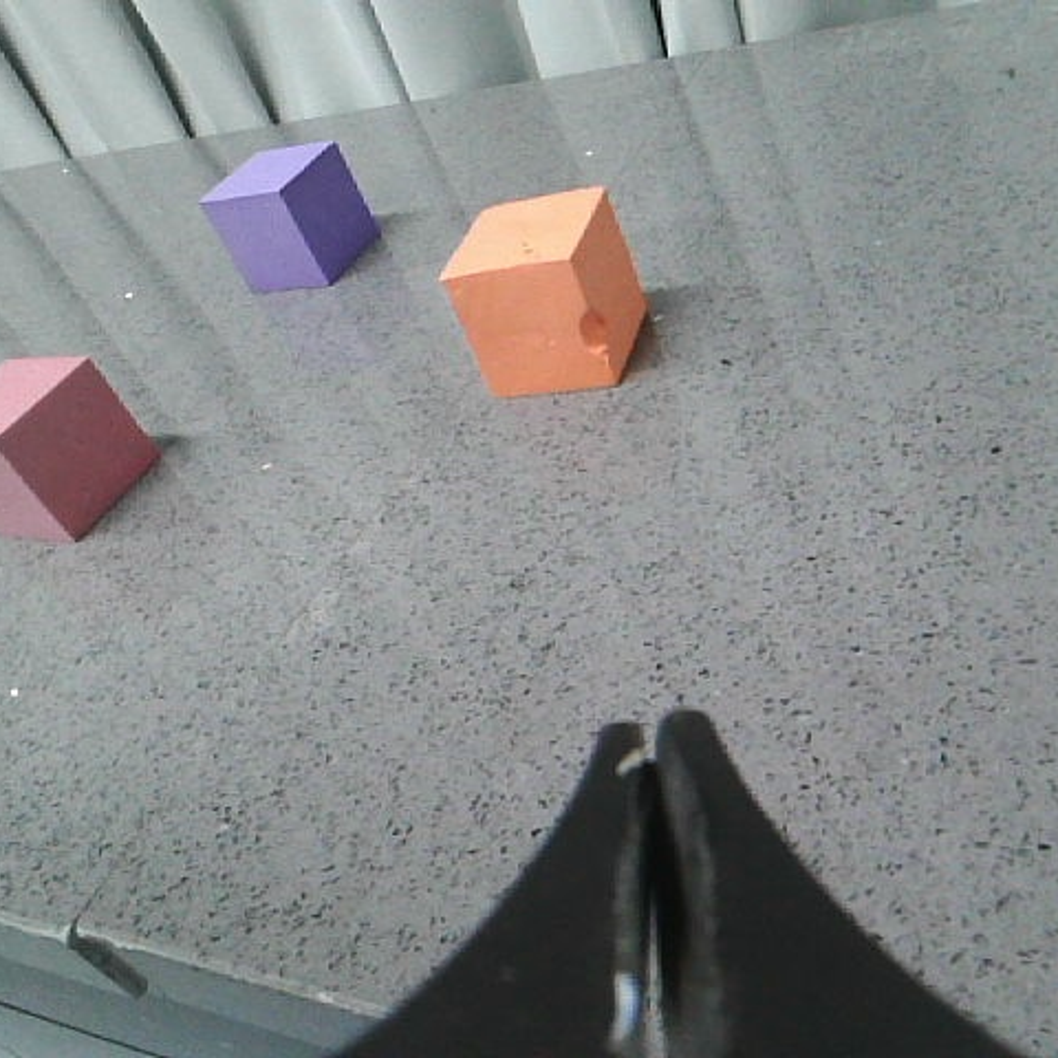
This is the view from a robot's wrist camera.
Tell me the distance from the viewpoint to the pink cube at (x=47, y=446). (Unit: centimetres)
Answer: 47.0
How far is the pink cube at (x=47, y=446) from the orange cube at (x=547, y=292)? (Unit: centimetres)
Answer: 22.9
Would you mind estimating how wide the purple cube at (x=294, y=214) is? (Unit: centimetres)
Answer: 8.2
Would the orange cube at (x=547, y=292) make it through a 4 centimeters-wide passage? Write 1 for yes and 0 for no.
Answer: 0
Along the viewing direction, how far away is the orange cube at (x=547, y=292)? (Unit: centimetres)
Answer: 43.2
Let me know the depth of the purple cube at (x=294, y=214). (Unit: centimetres)
Answer: 59.5
